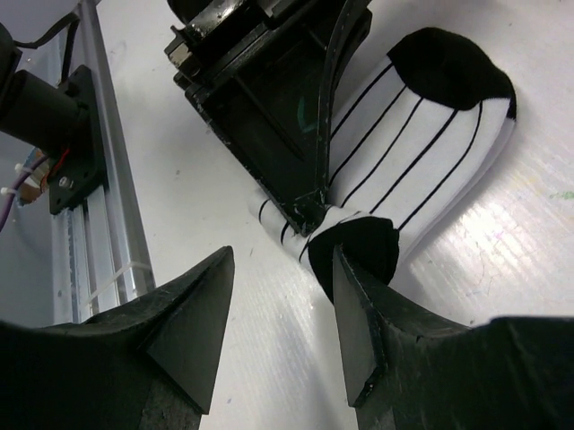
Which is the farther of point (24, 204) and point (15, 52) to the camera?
point (24, 204)

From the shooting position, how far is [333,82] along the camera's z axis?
0.17 metres

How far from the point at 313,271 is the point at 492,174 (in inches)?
3.68

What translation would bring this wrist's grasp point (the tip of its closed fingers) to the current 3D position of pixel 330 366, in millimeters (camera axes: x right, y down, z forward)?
(22, 53, 14)

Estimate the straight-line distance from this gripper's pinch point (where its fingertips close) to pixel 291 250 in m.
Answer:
0.03

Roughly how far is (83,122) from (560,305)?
405 millimetres

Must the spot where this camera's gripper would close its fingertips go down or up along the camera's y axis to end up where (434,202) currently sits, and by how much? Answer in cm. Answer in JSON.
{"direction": "up", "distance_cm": 2.4}

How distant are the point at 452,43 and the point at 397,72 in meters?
0.03

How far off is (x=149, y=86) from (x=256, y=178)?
0.24m

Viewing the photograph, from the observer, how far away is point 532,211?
14.3 cm

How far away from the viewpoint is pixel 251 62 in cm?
15.6

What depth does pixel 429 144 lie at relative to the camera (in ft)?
0.56

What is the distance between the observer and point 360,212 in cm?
17.1

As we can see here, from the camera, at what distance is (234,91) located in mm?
162

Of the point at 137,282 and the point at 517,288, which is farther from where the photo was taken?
the point at 137,282

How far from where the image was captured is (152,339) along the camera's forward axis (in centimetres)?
6.7

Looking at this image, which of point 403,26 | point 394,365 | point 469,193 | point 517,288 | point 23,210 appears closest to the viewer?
point 394,365

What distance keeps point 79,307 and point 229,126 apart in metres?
0.20

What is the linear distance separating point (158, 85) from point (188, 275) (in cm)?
28.5

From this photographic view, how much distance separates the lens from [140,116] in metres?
0.33

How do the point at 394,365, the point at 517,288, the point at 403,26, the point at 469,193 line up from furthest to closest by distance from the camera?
1. the point at 403,26
2. the point at 469,193
3. the point at 517,288
4. the point at 394,365

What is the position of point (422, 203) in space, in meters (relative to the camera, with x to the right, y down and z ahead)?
(0.060, -0.004, 0.163)

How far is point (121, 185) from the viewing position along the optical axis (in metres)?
0.31

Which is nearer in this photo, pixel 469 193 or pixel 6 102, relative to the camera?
pixel 469 193

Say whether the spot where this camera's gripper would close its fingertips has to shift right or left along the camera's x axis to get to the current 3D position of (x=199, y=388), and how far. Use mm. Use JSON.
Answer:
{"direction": "left", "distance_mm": 22}

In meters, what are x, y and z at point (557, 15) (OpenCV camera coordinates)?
(0.125, -0.094, 0.166)

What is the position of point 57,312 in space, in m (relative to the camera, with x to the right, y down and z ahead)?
(-0.189, 0.079, 0.279)
